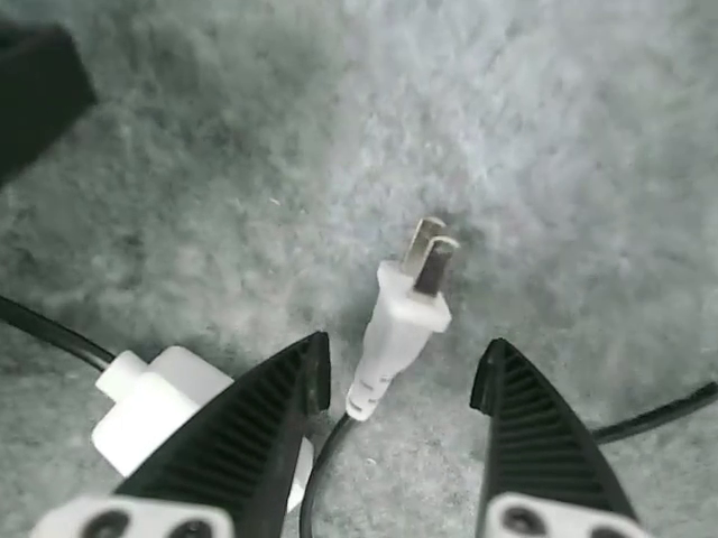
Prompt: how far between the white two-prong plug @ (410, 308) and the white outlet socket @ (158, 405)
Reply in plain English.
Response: Looks like 6.5 cm.

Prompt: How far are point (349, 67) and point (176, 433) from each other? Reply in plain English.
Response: It's about 8.3 cm.

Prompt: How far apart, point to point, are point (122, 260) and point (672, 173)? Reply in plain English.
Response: The distance is about 13.4 cm.

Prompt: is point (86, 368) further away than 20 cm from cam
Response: No.

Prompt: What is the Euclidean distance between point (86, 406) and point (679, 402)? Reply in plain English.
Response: Approximately 16.2 cm.

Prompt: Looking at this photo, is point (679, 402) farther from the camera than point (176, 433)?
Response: Yes.

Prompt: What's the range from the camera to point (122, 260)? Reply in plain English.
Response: It's about 12.5 cm away.

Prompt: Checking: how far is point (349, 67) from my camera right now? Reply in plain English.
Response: Somewhere near 11.2 cm.

